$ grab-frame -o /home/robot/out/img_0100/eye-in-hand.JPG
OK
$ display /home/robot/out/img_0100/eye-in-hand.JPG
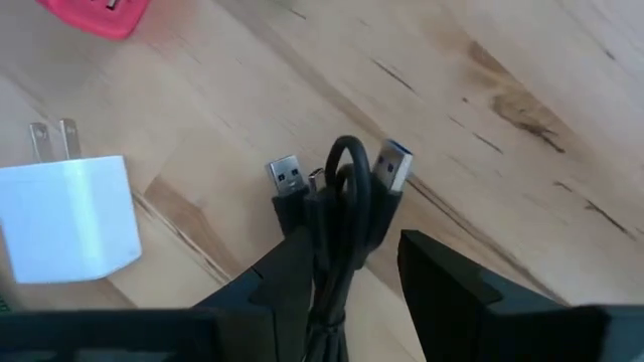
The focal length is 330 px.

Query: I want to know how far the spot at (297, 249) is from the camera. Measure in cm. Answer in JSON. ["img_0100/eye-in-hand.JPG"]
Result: {"result_cm": 8.6}
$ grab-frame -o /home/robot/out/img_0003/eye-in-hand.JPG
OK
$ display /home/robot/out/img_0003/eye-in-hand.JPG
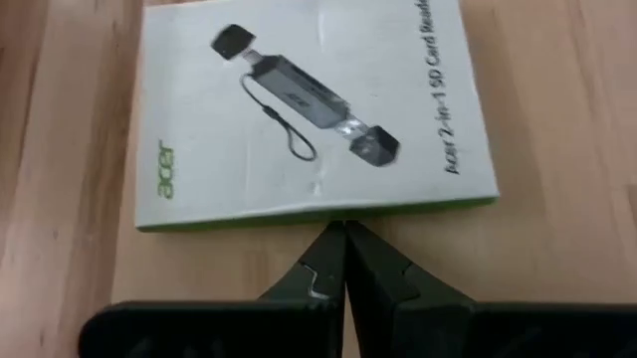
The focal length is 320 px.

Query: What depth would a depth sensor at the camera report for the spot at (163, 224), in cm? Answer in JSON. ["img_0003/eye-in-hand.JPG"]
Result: {"result_cm": 10.0}
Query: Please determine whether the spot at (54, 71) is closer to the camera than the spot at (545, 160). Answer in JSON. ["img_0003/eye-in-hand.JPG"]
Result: {"result": false}
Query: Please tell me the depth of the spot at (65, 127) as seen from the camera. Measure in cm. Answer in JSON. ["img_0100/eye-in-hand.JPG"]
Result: {"result_cm": 13.8}
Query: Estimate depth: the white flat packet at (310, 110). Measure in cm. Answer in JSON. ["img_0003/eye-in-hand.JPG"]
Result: {"result_cm": 10.5}
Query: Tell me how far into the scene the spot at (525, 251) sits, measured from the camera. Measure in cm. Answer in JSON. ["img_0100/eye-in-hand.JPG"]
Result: {"result_cm": 12.1}
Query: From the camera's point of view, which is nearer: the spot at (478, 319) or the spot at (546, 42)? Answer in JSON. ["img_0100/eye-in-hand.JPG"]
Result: {"result": "spot at (478, 319)"}
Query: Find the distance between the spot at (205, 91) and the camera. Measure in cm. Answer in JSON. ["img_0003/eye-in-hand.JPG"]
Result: {"result_cm": 10.9}
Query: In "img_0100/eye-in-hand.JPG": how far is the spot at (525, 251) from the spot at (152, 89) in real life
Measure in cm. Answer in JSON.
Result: {"result_cm": 15.8}
